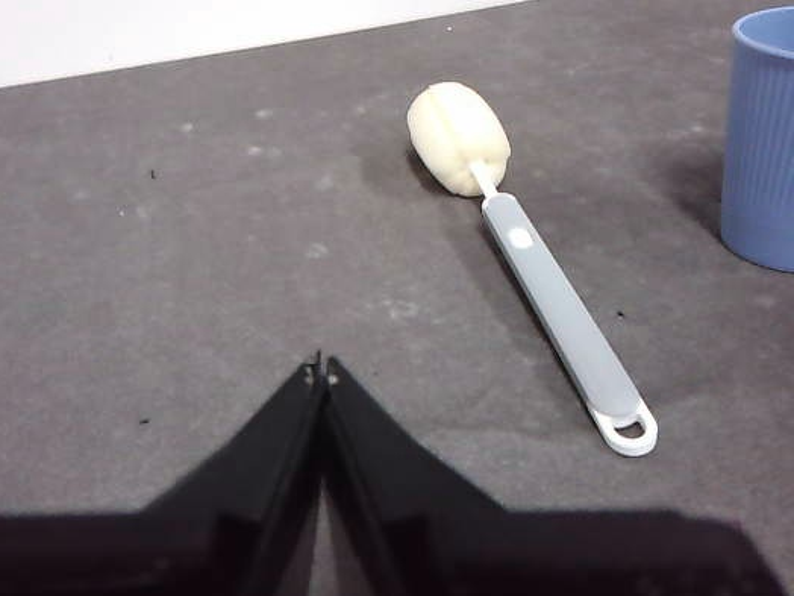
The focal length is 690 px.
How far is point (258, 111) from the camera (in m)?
0.584
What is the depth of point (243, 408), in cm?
29.1
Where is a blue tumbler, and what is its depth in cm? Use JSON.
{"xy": [764, 135], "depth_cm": 30.5}
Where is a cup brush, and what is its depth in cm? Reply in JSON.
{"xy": [537, 272], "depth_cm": 32.1}
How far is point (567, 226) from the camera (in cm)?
38.6
